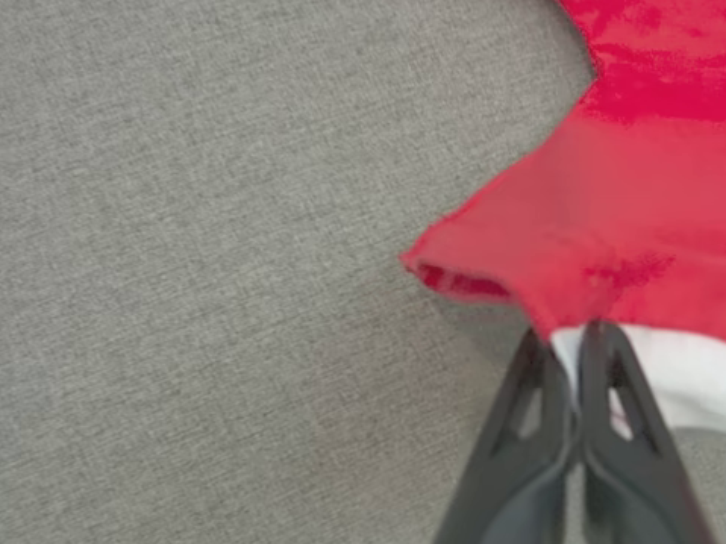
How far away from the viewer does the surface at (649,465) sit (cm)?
7.7 cm
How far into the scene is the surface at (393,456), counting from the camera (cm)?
23.7 cm
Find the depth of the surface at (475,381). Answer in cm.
23.9 cm
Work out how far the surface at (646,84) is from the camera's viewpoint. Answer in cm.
24.4 cm
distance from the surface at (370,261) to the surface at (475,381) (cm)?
5.1 cm
